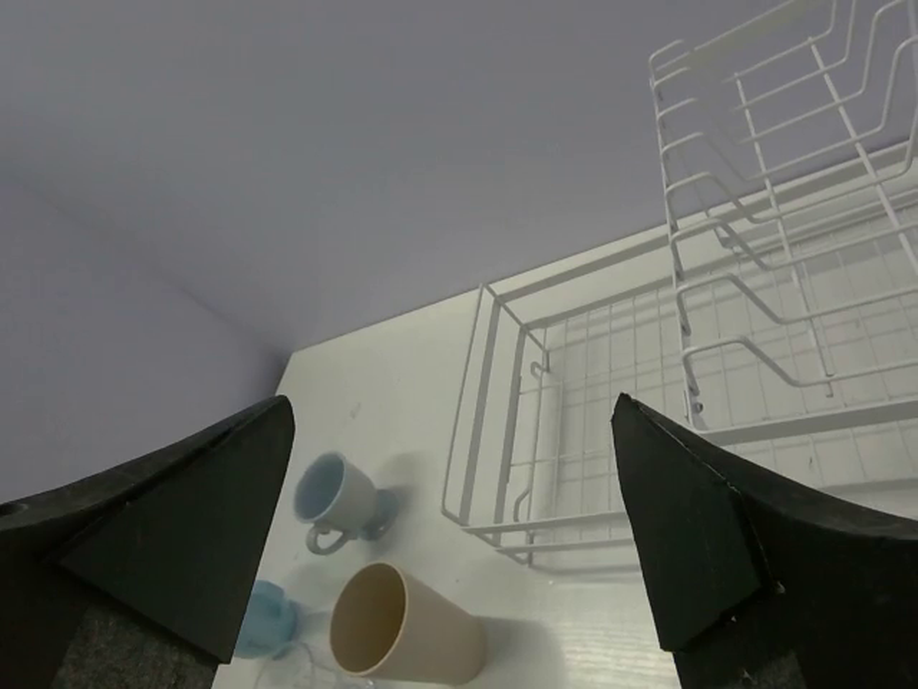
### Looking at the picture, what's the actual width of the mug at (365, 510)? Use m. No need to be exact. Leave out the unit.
0.11

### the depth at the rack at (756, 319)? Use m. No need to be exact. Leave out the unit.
0.54

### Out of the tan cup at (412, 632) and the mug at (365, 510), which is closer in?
tan cup

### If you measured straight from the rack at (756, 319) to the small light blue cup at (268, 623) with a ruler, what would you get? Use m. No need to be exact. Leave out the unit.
0.62

